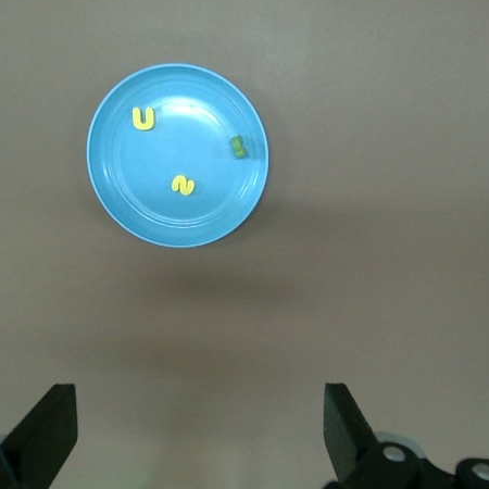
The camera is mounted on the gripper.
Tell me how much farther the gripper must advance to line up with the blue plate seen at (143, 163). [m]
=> 0.32 meters ahead.
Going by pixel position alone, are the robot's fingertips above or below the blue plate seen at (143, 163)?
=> The robot's fingertips appear below the blue plate seen at (143, 163) in the photo.
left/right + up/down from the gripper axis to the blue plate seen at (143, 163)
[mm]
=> Go 86 millimeters to the left and 113 millimeters up.
